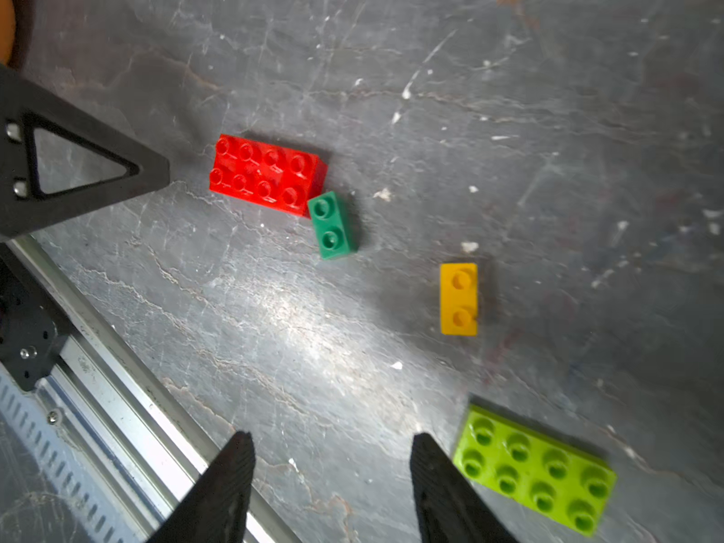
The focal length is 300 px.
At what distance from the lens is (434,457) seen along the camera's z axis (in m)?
0.08

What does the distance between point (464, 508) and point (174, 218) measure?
0.727 feet

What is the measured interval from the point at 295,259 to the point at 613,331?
0.17 meters

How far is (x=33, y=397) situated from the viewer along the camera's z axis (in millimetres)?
235

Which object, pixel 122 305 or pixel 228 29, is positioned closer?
pixel 228 29

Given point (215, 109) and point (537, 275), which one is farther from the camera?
point (215, 109)

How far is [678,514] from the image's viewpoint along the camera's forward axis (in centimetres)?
15.0

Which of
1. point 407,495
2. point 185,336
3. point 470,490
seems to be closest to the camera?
point 470,490

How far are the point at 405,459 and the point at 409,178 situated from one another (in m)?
0.15

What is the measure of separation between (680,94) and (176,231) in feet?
0.91

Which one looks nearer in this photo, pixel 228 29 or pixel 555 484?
pixel 555 484

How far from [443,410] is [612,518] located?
0.09 metres

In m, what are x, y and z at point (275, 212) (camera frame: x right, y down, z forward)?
(-0.055, -0.034, 0.187)

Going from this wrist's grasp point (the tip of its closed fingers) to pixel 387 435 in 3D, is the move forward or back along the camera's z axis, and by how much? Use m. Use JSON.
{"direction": "forward", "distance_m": 0.081}

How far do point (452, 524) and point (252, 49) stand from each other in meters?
0.23

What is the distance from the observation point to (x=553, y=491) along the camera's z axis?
0.15 meters

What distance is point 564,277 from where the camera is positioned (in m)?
0.16

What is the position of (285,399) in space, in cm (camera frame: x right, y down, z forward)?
(-4.9, 7.6, 18.9)

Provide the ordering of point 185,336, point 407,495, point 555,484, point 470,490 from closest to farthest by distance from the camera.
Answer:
point 470,490 → point 555,484 → point 407,495 → point 185,336

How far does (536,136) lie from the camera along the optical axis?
15.7 centimetres

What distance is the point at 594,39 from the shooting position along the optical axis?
15.1cm

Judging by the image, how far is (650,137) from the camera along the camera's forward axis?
0.15 metres

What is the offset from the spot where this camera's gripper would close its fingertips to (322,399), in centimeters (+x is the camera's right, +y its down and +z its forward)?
(-1.7, 2.2, 8.9)

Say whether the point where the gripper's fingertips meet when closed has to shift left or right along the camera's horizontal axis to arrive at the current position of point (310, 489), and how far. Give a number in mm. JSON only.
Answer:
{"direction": "left", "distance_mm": 25}

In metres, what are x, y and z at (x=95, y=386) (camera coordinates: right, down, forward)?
(-0.212, 0.085, 0.224)

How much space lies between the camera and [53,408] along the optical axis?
0.23 m

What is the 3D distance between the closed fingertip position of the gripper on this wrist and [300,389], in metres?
0.10
